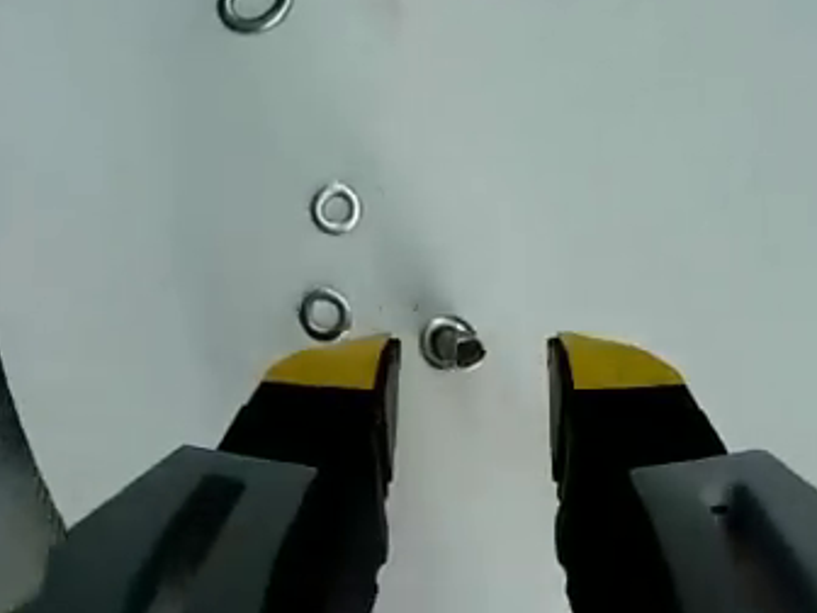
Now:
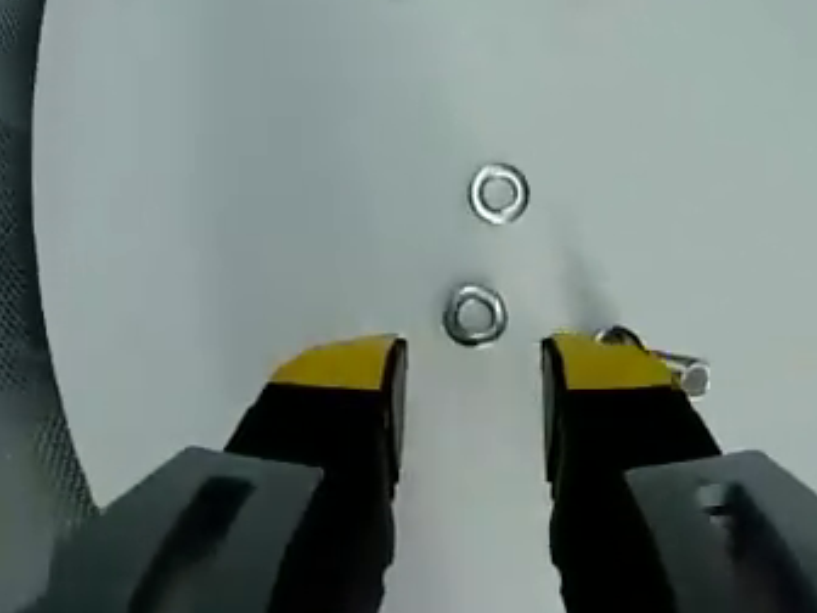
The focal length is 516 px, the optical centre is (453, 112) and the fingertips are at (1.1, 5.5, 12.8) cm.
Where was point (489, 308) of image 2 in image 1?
[338, 307]
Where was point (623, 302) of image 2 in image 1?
[459, 295]
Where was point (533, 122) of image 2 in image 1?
[381, 140]
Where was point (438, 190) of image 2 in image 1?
[288, 210]
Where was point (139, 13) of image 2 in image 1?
[47, 78]
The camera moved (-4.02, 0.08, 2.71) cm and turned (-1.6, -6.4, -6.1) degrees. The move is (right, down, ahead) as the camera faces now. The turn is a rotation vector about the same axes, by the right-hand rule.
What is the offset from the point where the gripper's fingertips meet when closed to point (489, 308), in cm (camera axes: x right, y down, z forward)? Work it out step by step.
Match in image 1: (338, 307)
Lens distortion: too large to triangulate
Depth ≈ 15.3 cm
Right of the camera ≈ 1.1 cm
Down from the camera ≈ 6.1 cm
From the fingertips = (right, down, depth) − fingertips = (1.1, 6.1, 15.3) − (1.1, 5.5, 12.8) = (0.0, 0.6, 2.5) cm
Would closing now pinch that exact spot? no
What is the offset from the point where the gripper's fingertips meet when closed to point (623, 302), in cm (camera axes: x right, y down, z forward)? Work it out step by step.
Match in image 1: (459, 295)
Lens distortion: too large to triangulate
Depth ≈ 15.4 cm
Right of the camera ≈ 5.5 cm
Down from the camera ≈ 6.2 cm
From the fingertips = (right, down, depth) − fingertips = (5.5, 6.2, 15.4) − (1.1, 5.5, 12.8) = (4.4, 0.7, 2.6) cm
Would closing now pinch that exact spot? no
